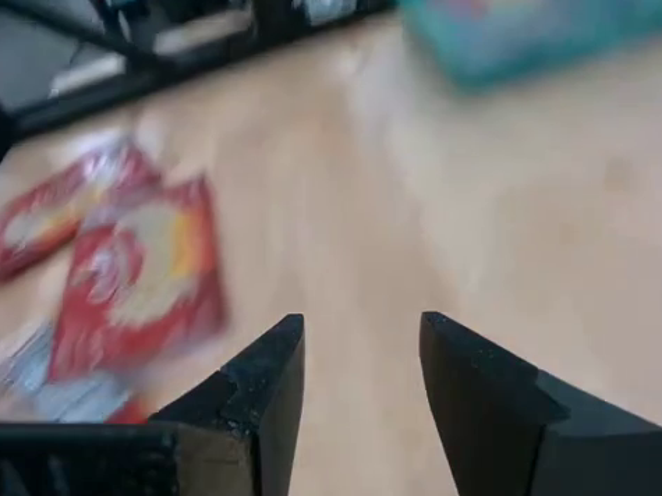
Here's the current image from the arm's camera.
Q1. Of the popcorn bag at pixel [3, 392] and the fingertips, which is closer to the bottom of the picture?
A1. The popcorn bag at pixel [3, 392]

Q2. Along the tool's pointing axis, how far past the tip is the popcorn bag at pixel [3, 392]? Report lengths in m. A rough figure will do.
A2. 0.11 metres

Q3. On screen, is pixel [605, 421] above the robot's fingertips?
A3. No

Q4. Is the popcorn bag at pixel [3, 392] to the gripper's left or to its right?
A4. Left

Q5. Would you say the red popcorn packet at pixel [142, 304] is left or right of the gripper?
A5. Left

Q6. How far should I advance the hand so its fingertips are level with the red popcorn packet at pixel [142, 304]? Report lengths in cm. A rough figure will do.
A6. 15 centimetres

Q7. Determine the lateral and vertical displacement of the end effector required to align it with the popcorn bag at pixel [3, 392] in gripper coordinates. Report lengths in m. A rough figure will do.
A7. Left: 0.19 metres, down: 0.11 metres

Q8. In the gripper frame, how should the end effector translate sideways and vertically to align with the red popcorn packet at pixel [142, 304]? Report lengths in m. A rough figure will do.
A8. Left: 0.12 metres, down: 0.07 metres

